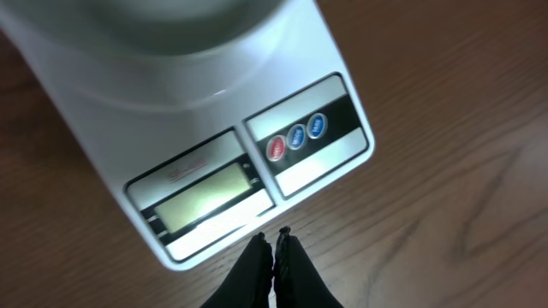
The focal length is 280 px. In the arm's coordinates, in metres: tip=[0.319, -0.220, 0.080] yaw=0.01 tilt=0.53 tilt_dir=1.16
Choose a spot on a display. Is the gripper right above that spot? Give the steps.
Display: pixel (225, 185)
Where the gripper would land: (246, 212)
Gap right in the image ~ -0.012 m
Gap up in the image ~ 0.016 m
Image right, in the arm's axes = (cos(yaw), sin(yaw)) = (cos(0.01), sin(0.01)) = (1.000, 0.010)
Image up, in the arm's axes = (-sin(yaw), cos(yaw)) = (-0.010, 1.000)
Move = gap right * image right + gap up * image up = -0.012 * (1.000, 0.010) + 0.016 * (-0.010, 1.000) = (-0.012, 0.016) m
Goal = tip + move = (0.319, -0.220) + (-0.012, 0.016) = (0.307, -0.204) m
Length of the move = sqrt((-0.012)**2 + 0.016**2) = 0.02000 m
Lined up (within 0.02 m)? 0.02000 >= 0.02, so no
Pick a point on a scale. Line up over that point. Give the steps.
Scale: pixel (208, 166)
Where the gripper would land: (246, 212)
Gap right in the image ~ -0.022 m
Gap up in the image ~ 0.027 m
Image right, in the arm's axes = (cos(yaw), sin(yaw)) = (cos(0.01), sin(0.01)) = (1.000, 0.010)
Image up, in the arm's axes = (-sin(yaw), cos(yaw)) = (-0.010, 1.000)
Move = gap right * image right + gap up * image up = -0.022 * (1.000, 0.010) + 0.027 * (-0.010, 1.000) = (-0.022, 0.027) m
Goal = tip + move = (0.319, -0.220) + (-0.022, 0.027) = (0.297, -0.193) m
Length of the move = sqrt((-0.022)**2 + 0.027**2) = 0.035 m
Lined up to begin with (within 0.02 m)? 0.035 >= 0.02, so no
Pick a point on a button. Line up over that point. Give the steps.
Button: pixel (297, 133)
Where the gripper would land: (246, 212)
Gap right in the image ~ 0.030 m
Gap up in the image ~ 0.048 m
Image right, in the arm's axes = (cos(yaw), sin(yaw)) = (cos(0.01), sin(0.01)) = (1.000, 0.010)
Image up, in the arm's axes = (-sin(yaw), cos(yaw)) = (-0.010, 1.000)
Move = gap right * image right + gap up * image up = 0.030 * (1.000, 0.010) + 0.048 * (-0.010, 1.000) = (0.030, 0.048) m
Goal = tip + move = (0.319, -0.220) + (0.030, 0.048) = (0.349, -0.172) m
Length of the move = sqrt(0.030**2 + 0.048**2) = 0.057 m
Lined up to begin with (within 0.02 m)? 0.057 >= 0.02, so no
